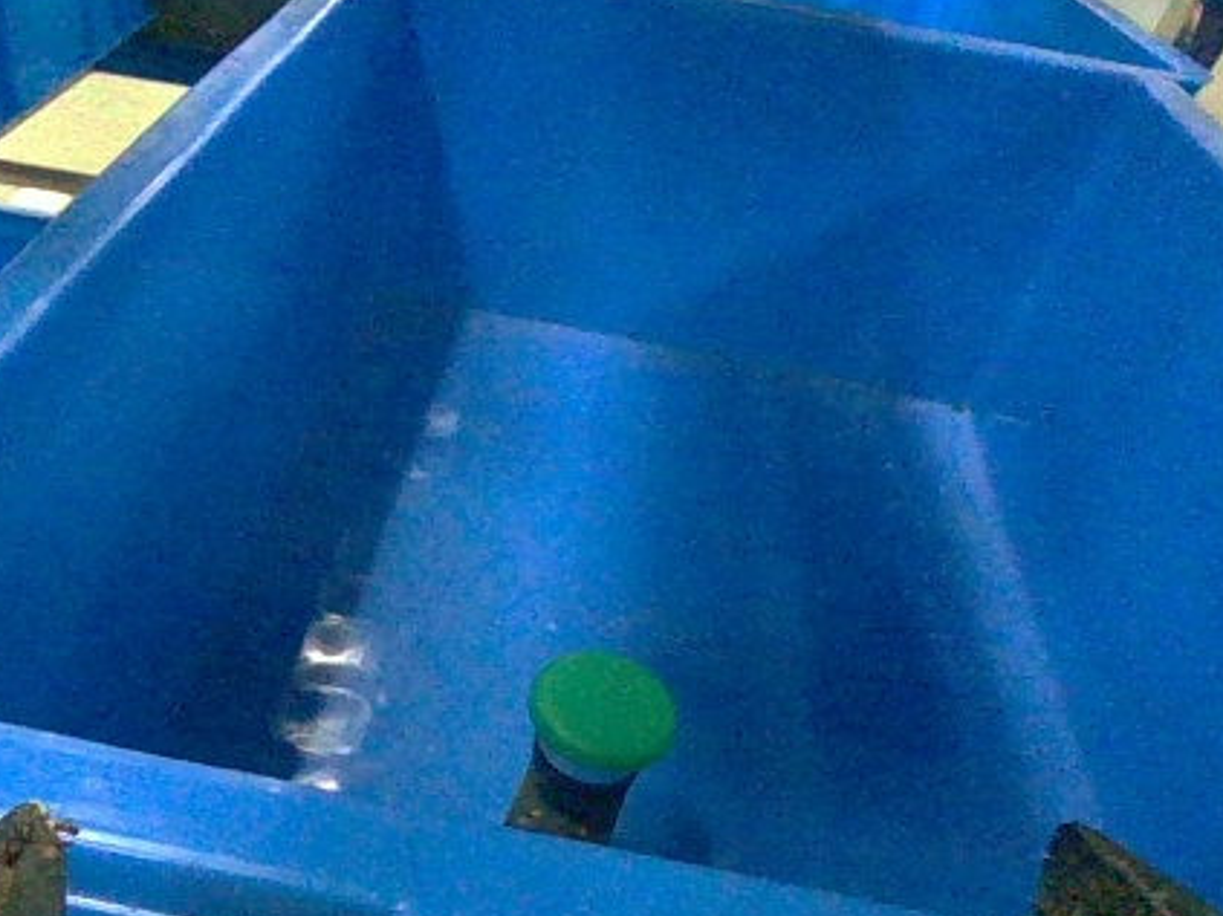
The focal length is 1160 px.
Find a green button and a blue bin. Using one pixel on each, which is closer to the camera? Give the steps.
Green button: at (602, 709), depth ≈ 29.6 cm
Blue bin: at (865, 377), depth ≈ 59.5 cm
Depths: 29.6 < 59.5
Answer: green button
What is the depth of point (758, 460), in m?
0.542
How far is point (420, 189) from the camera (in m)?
0.574
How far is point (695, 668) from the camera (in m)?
0.438
